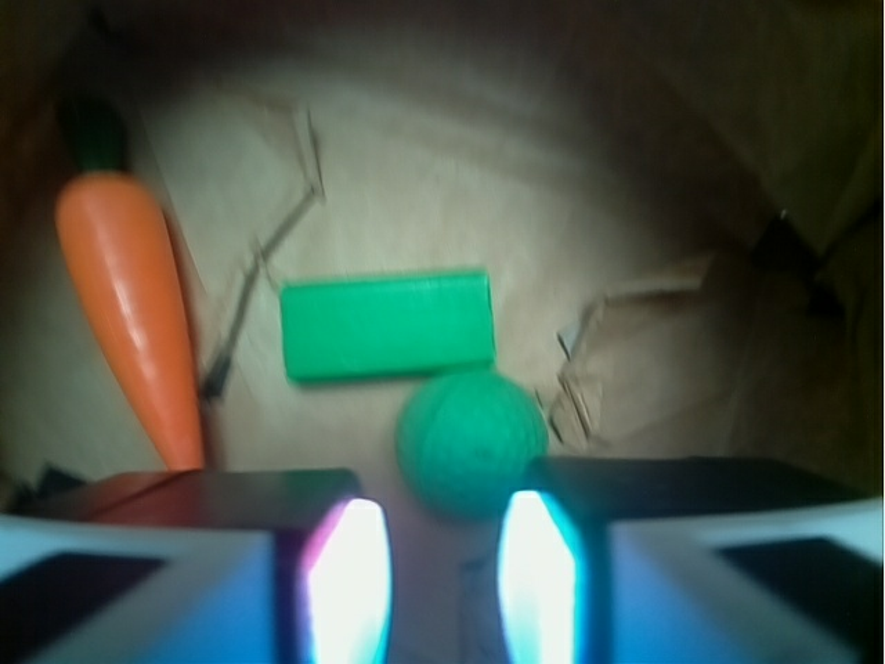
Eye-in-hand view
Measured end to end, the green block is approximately 0.061 m.
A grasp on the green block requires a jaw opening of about 0.030 m.
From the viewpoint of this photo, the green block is 0.132 m away.
